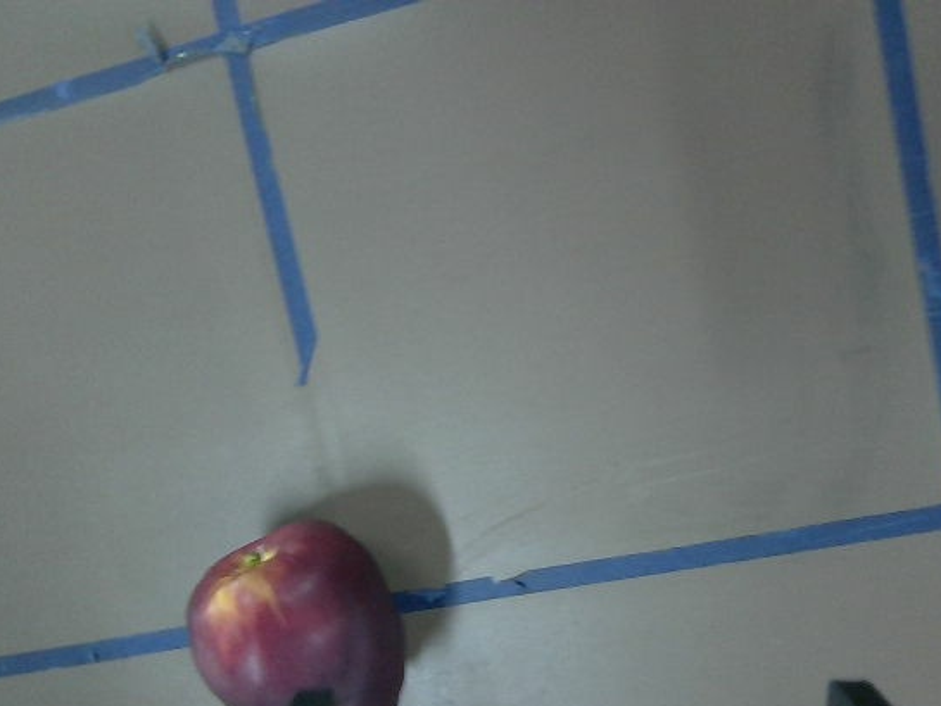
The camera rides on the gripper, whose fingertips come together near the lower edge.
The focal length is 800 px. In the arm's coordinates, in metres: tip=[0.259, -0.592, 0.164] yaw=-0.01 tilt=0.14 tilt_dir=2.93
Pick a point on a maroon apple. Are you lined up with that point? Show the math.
Maroon apple: pixel (299, 630)
Where the gripper would land: (607, 522)
Gap right in the image ≈ -0.108 m
Gap up in the image ≈ -0.028 m
Image right, in the arm's axes = (cos(yaw), sin(yaw)) = (cos(-0.01), sin(-0.01)) = (1.000, -0.010)
Image up, in the arm's axes = (-sin(yaw), cos(yaw)) = (0.010, 1.000)
Move = gap right * image right + gap up * image up = -0.108 * (1.000, -0.010) + (-0.028) * (0.010, 1.000) = (-0.108, -0.027) m
Goal = tip + move = (0.259, -0.592) + (-0.108, -0.027) = (0.151, -0.619) m
Distance to move = sqrt((-0.108)^2 + (-0.027)^2) = 0.111 m
Lined up (within 0.02 m)? 0.111 >= 0.02, so no
